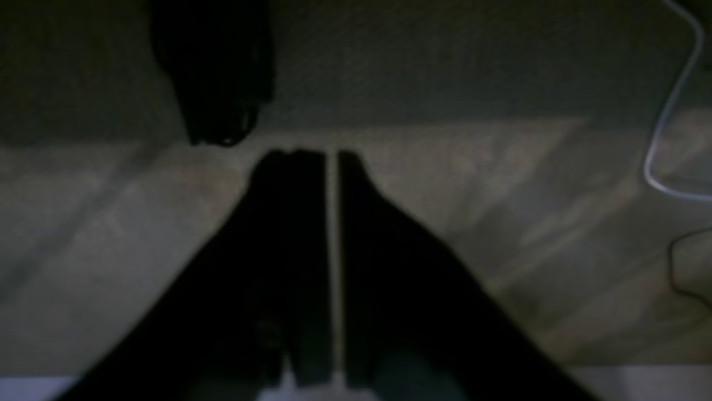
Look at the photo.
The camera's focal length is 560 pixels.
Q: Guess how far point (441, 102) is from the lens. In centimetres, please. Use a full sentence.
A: The distance from the camera to point (441, 102) is 70.3 cm.
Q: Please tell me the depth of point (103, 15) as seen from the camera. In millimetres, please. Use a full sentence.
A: The camera sees point (103, 15) at a depth of 611 mm.
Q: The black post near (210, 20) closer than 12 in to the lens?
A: Nope
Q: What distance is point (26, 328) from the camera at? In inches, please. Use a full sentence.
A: In camera coordinates, point (26, 328) has a depth of 39.8 in.
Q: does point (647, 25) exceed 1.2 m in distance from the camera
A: Nope
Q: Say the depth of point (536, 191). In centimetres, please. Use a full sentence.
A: In camera coordinates, point (536, 191) has a depth of 82.4 cm.
